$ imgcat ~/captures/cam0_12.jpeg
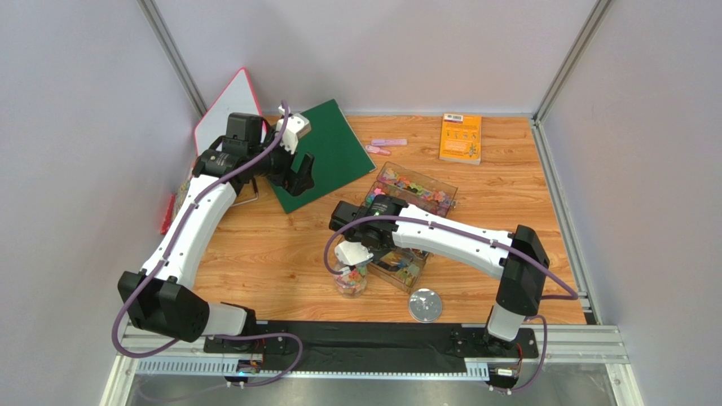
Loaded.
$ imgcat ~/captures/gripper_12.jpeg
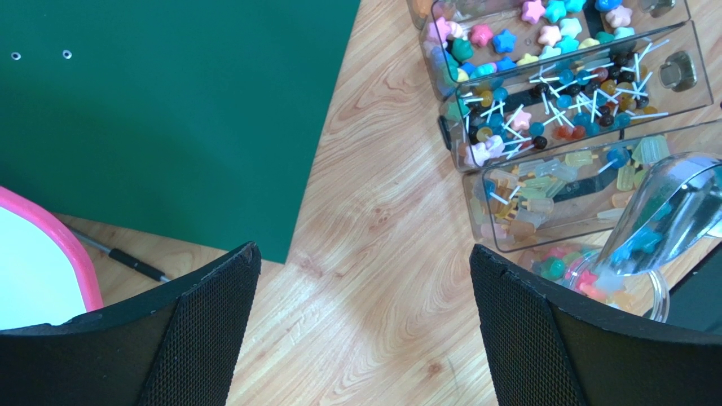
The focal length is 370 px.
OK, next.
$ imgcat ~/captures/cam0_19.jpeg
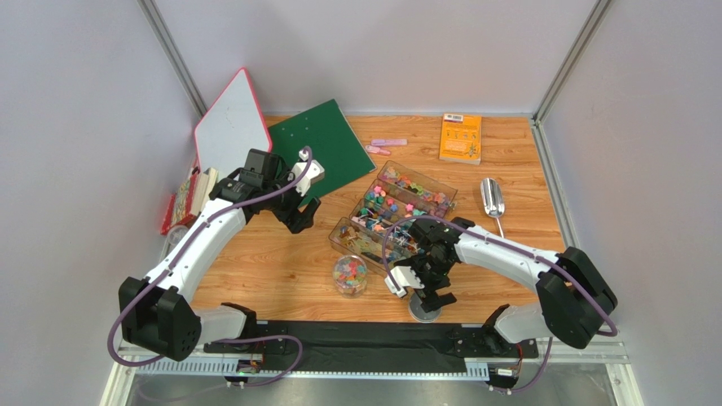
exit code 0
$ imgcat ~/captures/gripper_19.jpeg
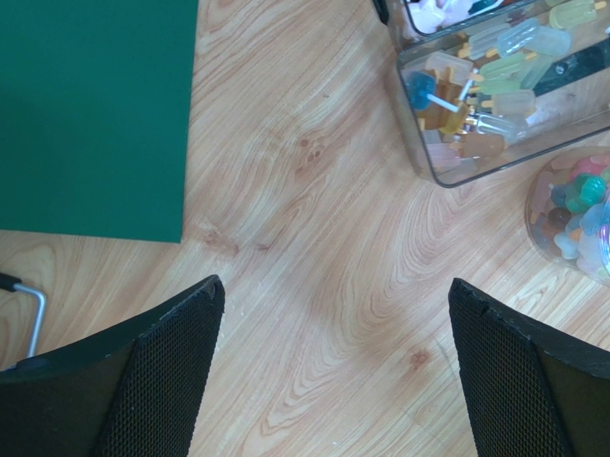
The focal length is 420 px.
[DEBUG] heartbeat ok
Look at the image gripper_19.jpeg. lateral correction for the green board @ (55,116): left
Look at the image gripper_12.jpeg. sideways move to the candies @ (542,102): right by 18.4 centimeters
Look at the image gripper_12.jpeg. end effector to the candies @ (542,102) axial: 25.1 centimeters
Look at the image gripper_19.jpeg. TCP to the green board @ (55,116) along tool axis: 14.3 centimeters
